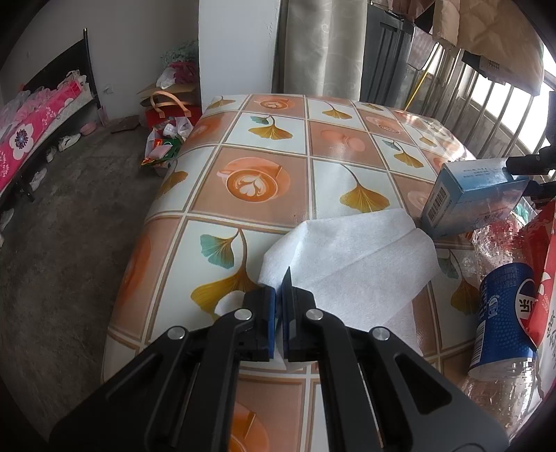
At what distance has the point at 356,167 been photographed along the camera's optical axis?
0.741 feet

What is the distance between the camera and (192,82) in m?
0.84

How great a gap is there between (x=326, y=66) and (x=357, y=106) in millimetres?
432

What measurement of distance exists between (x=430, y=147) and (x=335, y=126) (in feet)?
0.65

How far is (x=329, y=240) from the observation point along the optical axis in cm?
14.7

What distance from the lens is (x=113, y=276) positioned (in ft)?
1.96

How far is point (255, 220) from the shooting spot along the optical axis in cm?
16.3

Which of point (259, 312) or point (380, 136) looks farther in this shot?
point (380, 136)

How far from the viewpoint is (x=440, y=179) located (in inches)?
5.86

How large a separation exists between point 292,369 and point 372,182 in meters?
0.19

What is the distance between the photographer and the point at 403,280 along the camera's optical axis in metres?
0.14

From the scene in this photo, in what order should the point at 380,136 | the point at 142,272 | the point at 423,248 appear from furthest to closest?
the point at 380,136, the point at 423,248, the point at 142,272

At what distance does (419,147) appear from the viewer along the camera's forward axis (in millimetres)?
293

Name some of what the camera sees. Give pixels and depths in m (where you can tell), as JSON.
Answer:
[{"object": "clear bottle", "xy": [500, 313]}, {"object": "bed", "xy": [31, 136]}, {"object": "plain white tissue", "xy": [351, 264], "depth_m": 0.142}, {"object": "table", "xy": [264, 139], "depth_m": 0.241}]

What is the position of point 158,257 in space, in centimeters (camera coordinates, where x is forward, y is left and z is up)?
(13.4, 8.4, -2.5)

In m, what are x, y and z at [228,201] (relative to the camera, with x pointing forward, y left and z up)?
(0.173, 0.041, 0.017)

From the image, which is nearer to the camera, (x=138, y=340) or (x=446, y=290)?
(x=138, y=340)

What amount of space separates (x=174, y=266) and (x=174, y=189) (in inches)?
3.17
